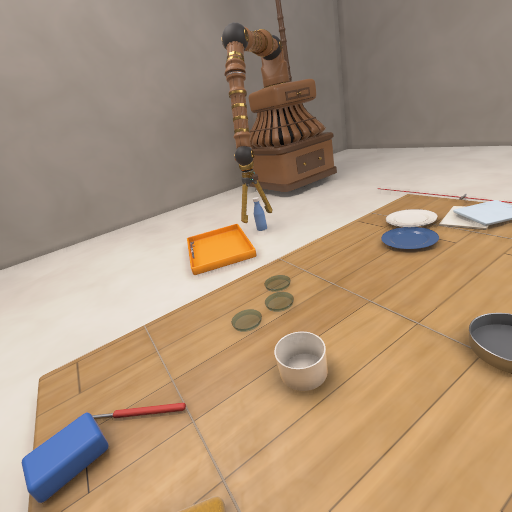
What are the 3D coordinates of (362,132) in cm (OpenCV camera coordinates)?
(110.1, -127.6, 310.1)

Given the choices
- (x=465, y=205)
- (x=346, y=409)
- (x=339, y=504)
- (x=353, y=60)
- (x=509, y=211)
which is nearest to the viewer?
(x=339, y=504)

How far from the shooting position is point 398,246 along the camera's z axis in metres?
1.065

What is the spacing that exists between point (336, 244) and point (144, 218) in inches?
67.17

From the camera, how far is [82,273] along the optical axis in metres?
1.632

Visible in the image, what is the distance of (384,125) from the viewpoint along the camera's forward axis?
287.1cm

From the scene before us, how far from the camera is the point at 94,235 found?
2226 millimetres

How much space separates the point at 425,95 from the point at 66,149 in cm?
276.8

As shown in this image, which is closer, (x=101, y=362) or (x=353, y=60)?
(x=101, y=362)

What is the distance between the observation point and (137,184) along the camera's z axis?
228.9cm

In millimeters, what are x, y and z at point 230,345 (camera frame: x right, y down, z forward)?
(-68, 240, 805)

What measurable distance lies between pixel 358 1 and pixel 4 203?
320.6cm

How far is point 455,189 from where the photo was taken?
1609 mm

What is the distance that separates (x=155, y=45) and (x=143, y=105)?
41.0cm

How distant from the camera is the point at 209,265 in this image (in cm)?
132.5

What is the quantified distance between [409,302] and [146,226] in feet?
6.185

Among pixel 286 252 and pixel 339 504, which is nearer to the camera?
pixel 339 504

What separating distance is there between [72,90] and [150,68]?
0.544 m

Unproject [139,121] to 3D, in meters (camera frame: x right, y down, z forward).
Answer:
(-0.847, -0.978, 2.182)

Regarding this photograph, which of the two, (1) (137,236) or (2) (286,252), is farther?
(1) (137,236)

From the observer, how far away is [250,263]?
132.5cm

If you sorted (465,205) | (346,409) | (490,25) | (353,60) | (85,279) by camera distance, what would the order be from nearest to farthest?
(346,409) < (465,205) < (85,279) < (490,25) < (353,60)

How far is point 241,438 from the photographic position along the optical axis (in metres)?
0.569
